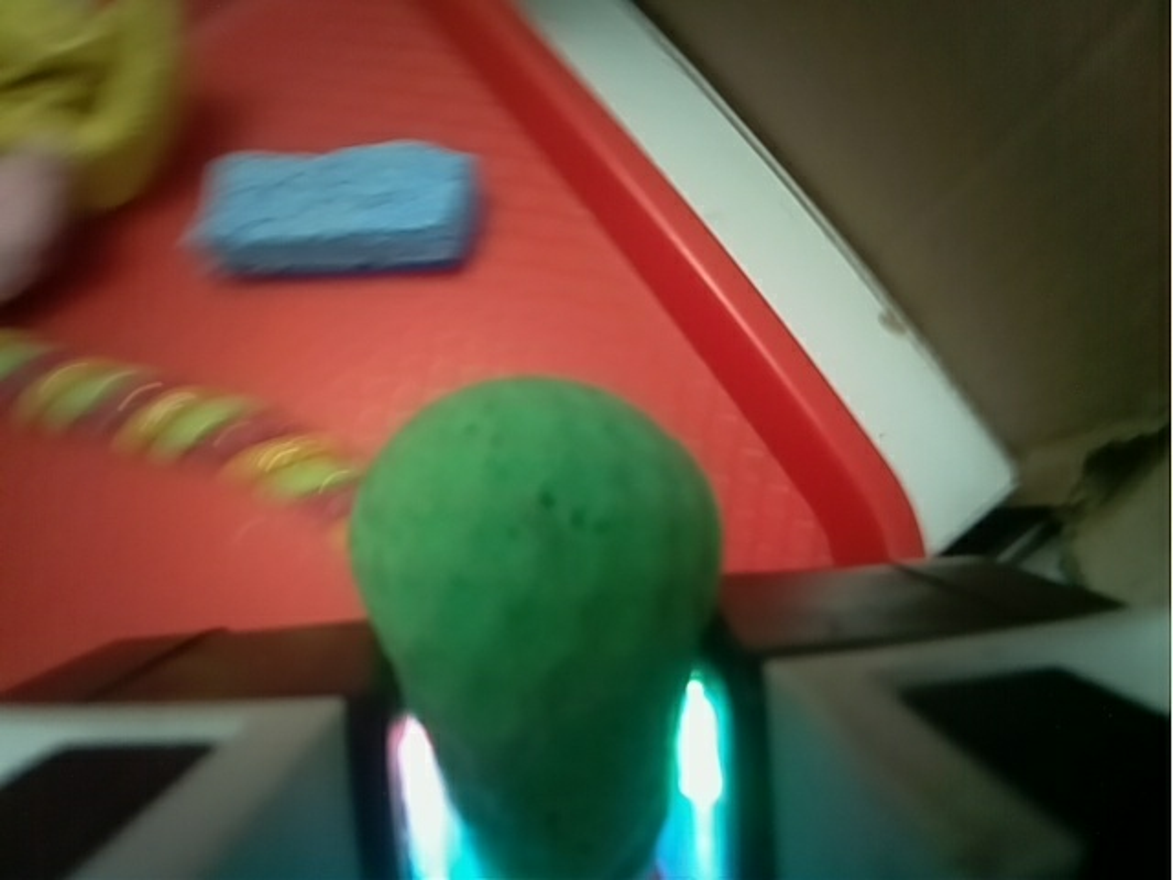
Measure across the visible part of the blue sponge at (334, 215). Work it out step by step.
Actual span ≈ 3.0 cm
Opposite edges: (331, 153), (338, 272)
Span in the image = √((338 − 331)² + (272 − 153)²) = 119 px
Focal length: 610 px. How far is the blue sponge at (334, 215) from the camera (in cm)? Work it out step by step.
Distance = focal length × actual span / span in the image = 610 × 3.0 / 119 = 15.4 cm
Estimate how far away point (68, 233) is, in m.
0.158
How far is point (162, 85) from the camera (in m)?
0.152
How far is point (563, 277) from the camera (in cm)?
16.7
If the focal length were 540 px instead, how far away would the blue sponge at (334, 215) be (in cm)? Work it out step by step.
Distance = focal length × actual span / span in the image = 540 × 3.0 / 119 = 13.6 cm
